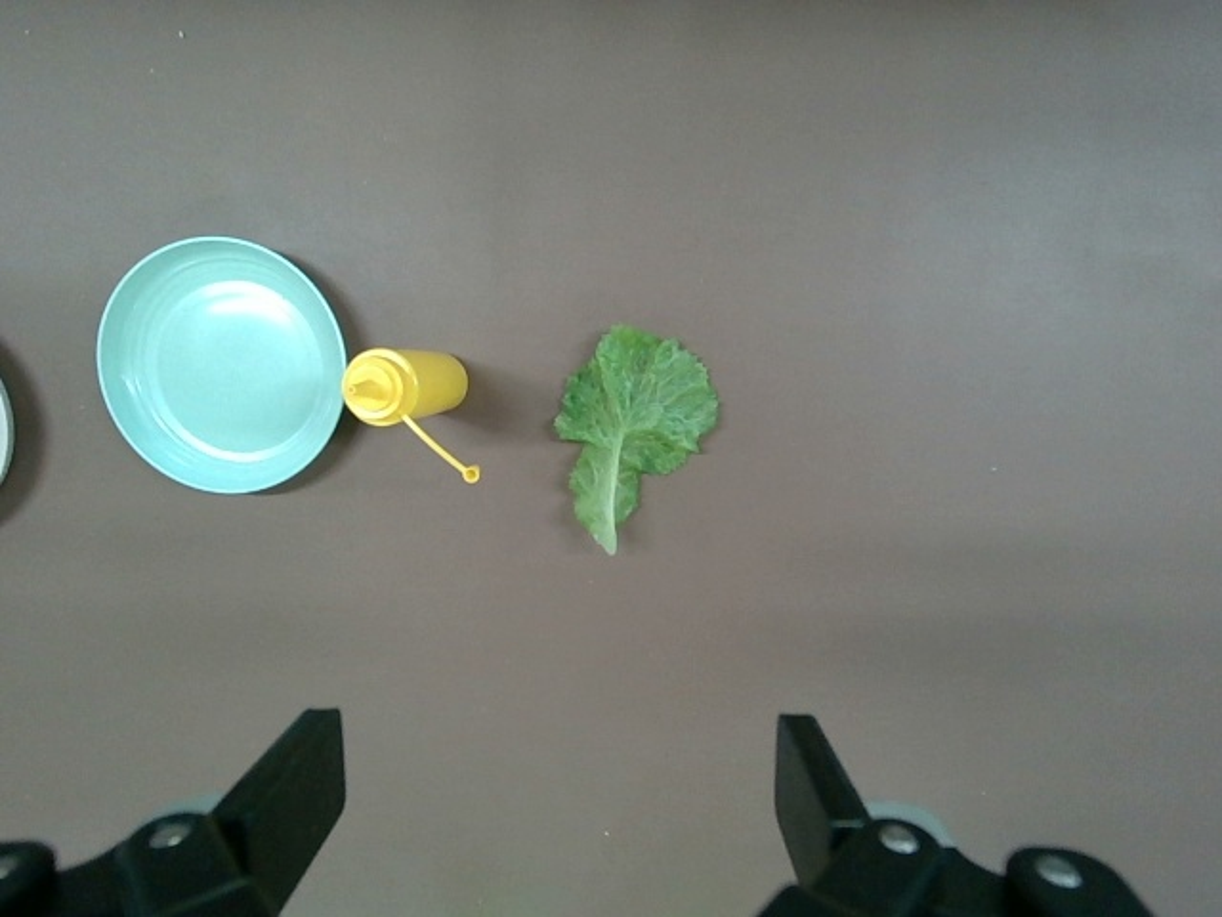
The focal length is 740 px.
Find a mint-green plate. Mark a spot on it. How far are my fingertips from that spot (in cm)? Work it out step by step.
Where the fingertips would meet: pixel (566, 730), depth ~ 16.4 cm
Mint-green plate: pixel (222, 362), depth ~ 59.1 cm
Ahead = object depth - fingertip depth = 59.1 - 16.4 = 42.7 cm
Right of the fingertips ~ -30.5 cm
Down from the fingertips ~ -14.0 cm
Total distance = sqrt(ahead**2 + right**2 + down**2) = sqrt(42.7**2 + (-30.5)**2 + (-14.0)**2) = 54.3 cm
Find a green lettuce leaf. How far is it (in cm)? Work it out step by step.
Pixel: (638, 402)
Opposite edges: (572, 489), (685, 350)
Span in the image = sqrt((685 - 572)**2 + (489 - 350)**2) = 179 px
True span ~ 14.0 cm
Distance = focal length * true span / span in the image = 740 * 14.0 / 179 = 57.9 cm
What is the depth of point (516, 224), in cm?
57.3
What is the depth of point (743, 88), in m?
0.55
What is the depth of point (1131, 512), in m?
0.59
